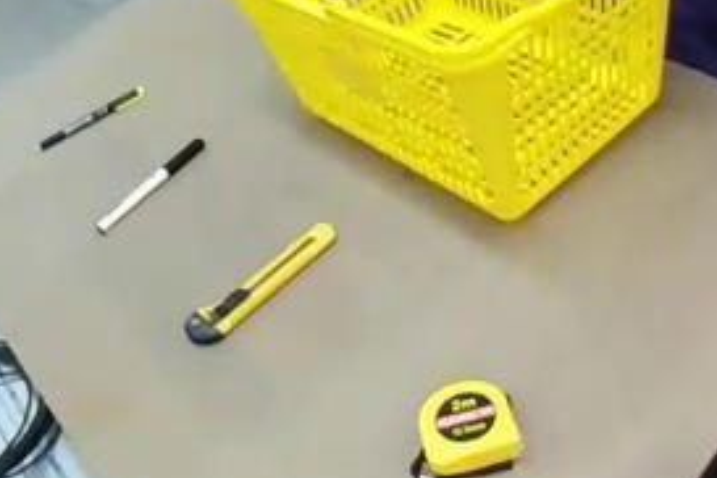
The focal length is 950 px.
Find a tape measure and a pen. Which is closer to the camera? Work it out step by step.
Tape measure: at (471, 434), depth ≈ 56.9 cm
Pen: at (166, 172), depth ≈ 91.6 cm
Comparison: 56.9 < 91.6
Closer to the camera: tape measure
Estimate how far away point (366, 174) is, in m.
0.812
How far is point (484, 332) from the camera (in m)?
0.650
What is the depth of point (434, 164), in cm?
73.2
